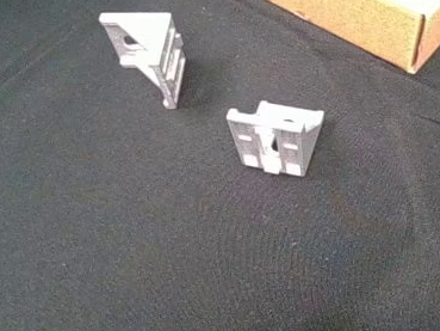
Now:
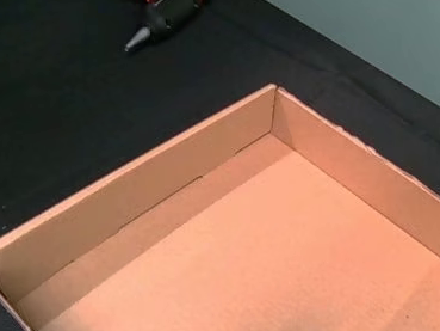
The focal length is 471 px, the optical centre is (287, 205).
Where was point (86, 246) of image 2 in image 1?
out of view
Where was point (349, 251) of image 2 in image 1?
out of view
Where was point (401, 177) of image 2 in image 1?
out of view
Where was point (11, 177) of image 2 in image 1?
out of view
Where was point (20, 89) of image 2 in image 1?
out of view
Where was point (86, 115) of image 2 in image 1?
out of view
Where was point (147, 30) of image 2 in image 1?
out of view
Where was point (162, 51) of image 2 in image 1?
out of view
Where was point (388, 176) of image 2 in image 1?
out of view
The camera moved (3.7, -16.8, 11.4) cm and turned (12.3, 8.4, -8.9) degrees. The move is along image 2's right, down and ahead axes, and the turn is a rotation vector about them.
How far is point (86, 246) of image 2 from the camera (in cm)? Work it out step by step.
Same point in image 1: out of view, so can't triangulate
Depth ≈ 25.6 cm
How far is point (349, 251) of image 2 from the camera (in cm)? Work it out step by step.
Same point in image 1: out of view, so can't triangulate
Depth ≈ 28.4 cm
